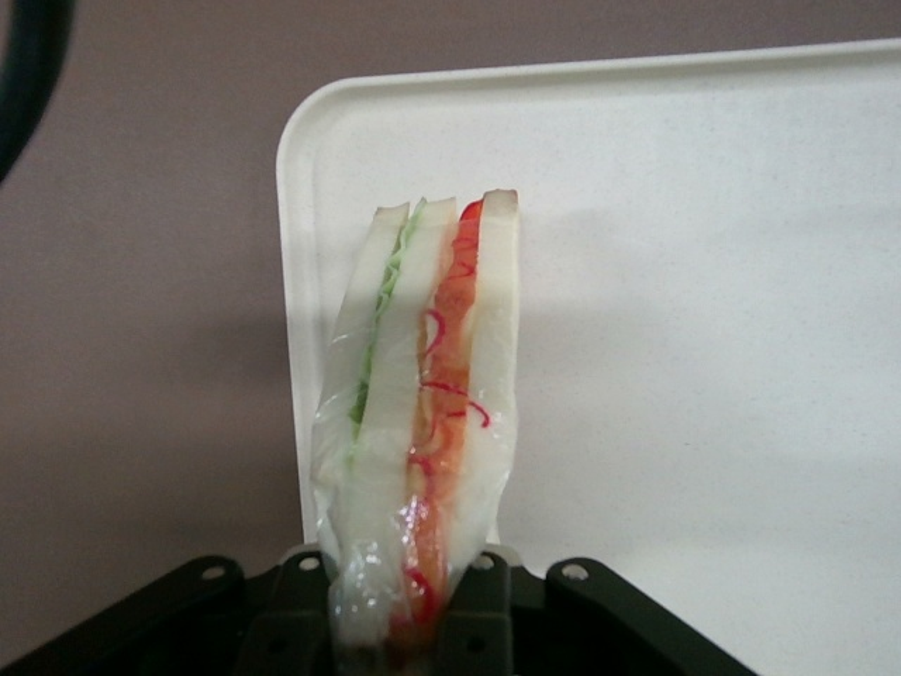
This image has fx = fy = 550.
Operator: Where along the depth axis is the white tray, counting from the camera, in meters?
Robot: about 0.214 m
